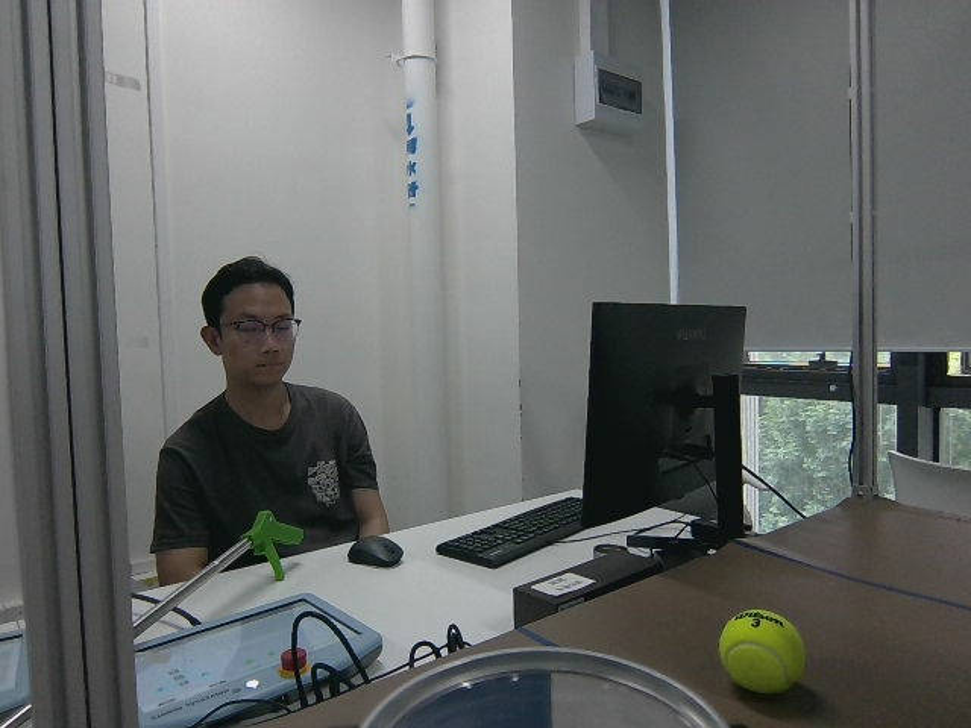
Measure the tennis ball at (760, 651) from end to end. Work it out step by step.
Actual size ≈ 6.8 cm
Endpoints: (719, 651), (804, 651)
Size in pixels = 804 − 719 = 85 px
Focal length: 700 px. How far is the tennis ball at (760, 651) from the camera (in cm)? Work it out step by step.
Distance from the camera = focal length × actual size / size in pixels = 700 × 6.8 / 85 = 56.0 cm
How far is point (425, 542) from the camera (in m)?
1.369
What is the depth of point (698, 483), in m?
1.222
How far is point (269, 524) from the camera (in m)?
1.181
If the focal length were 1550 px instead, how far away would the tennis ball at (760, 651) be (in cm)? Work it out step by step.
Distance from the camera = focal length × actual size / size in pixels = 1550 × 6.8 / 85 = 124.0 cm
